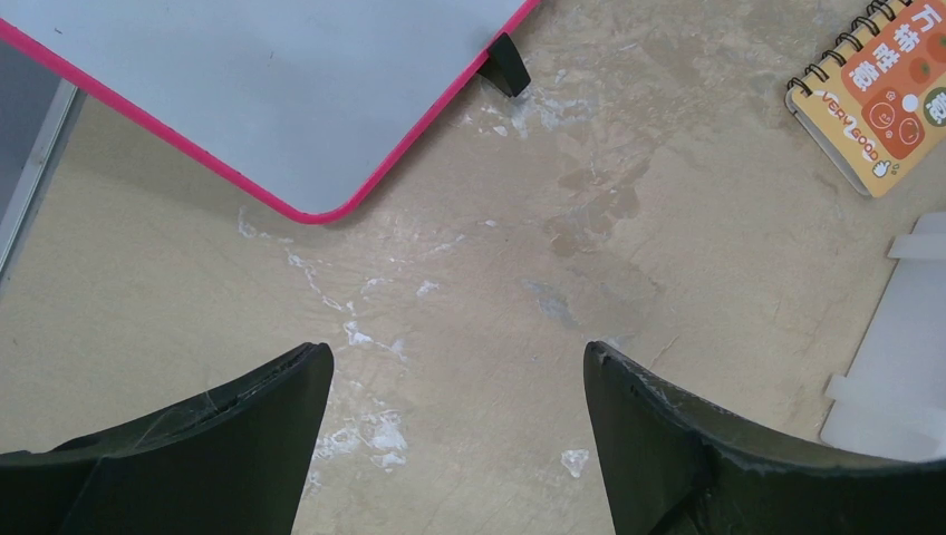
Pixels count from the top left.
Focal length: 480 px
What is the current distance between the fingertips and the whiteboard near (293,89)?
13.7 centimetres
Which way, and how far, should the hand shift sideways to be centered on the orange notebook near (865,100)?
22.3 centimetres right
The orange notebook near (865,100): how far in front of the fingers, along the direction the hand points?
16.8 centimetres
